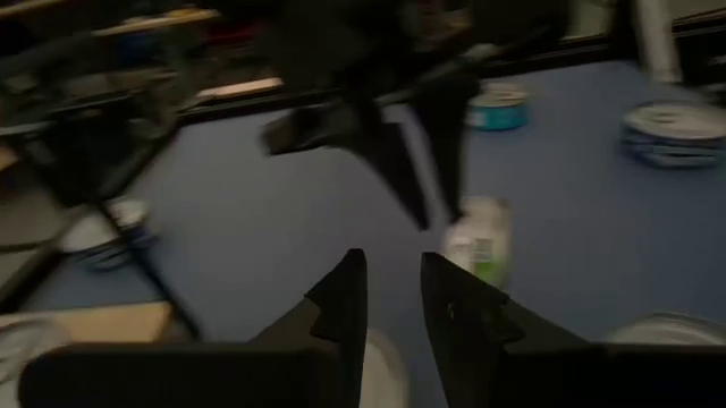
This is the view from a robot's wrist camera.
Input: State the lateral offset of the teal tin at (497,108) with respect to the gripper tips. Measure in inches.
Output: 5.8in to the right.
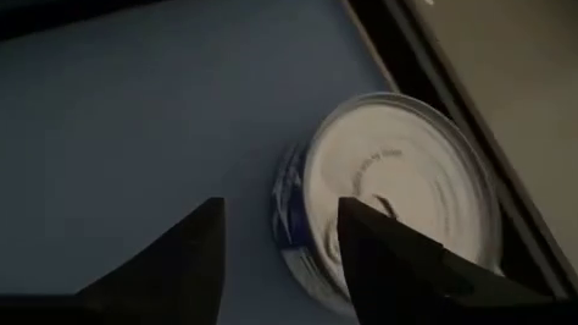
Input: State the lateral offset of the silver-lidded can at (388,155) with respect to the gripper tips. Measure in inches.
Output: 1.8in to the right.
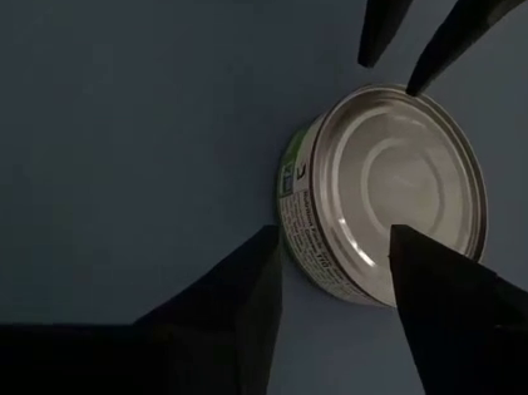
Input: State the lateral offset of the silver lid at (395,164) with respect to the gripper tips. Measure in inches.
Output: 1.0in to the right.
